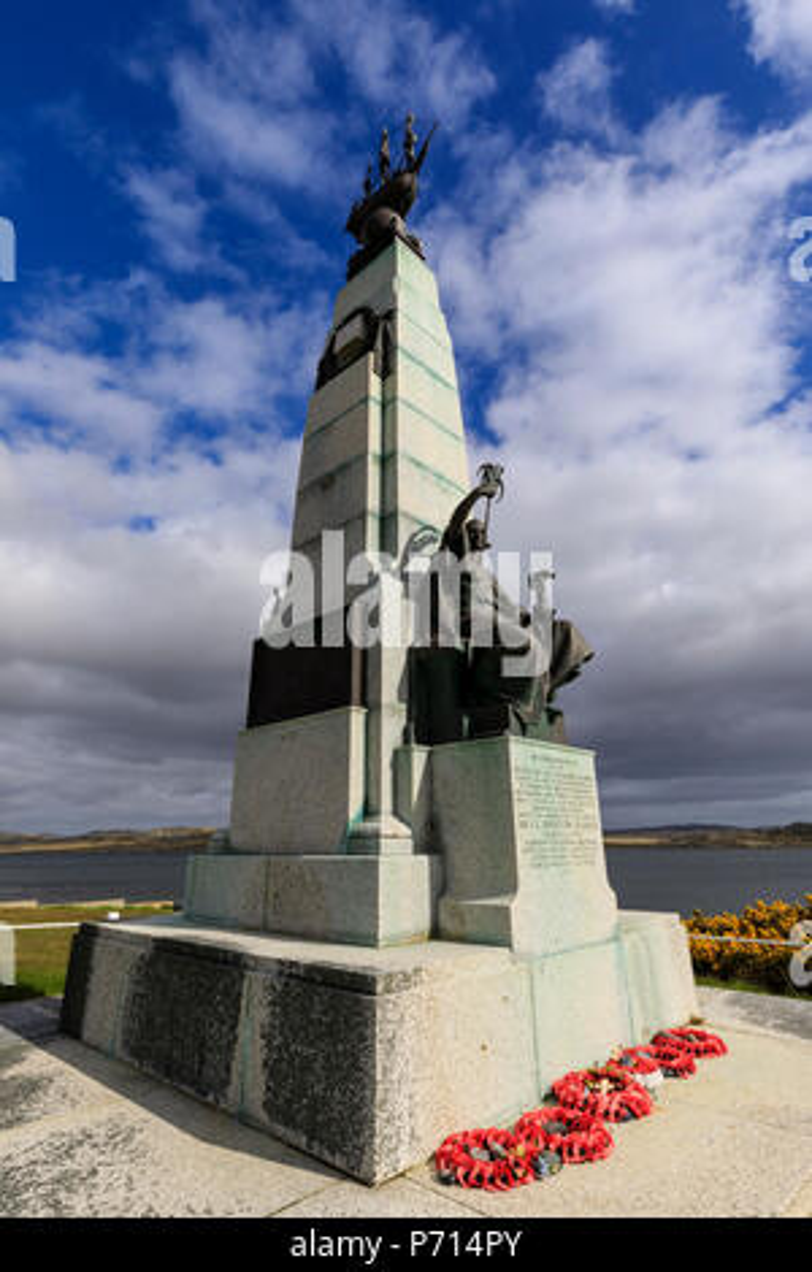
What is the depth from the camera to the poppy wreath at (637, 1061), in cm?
442.2
